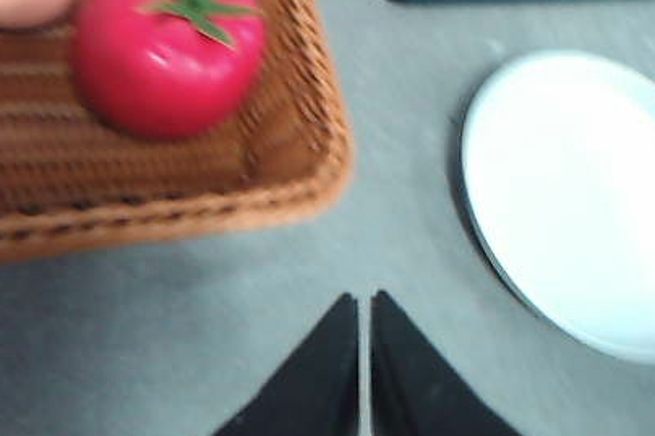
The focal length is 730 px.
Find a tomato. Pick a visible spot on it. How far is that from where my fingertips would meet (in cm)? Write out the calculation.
Where the fingertips would meet: at (371, 313), depth ≈ 12.3 cm
Tomato: at (167, 42), depth ≈ 29.5 cm
Forward = object depth − fingertip depth = 29.5 − 12.3 = 17.2 cm
Right of the fingertips ≈ -8.0 cm
Down from the fingertips ≈ -6.7 cm
Distance = √(forward² + right² + down²) = √(17.2² + (-8.0)² + (-6.7)²) = 20.1 cm
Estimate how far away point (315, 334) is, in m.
0.106
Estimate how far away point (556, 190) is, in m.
0.426
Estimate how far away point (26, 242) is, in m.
0.260
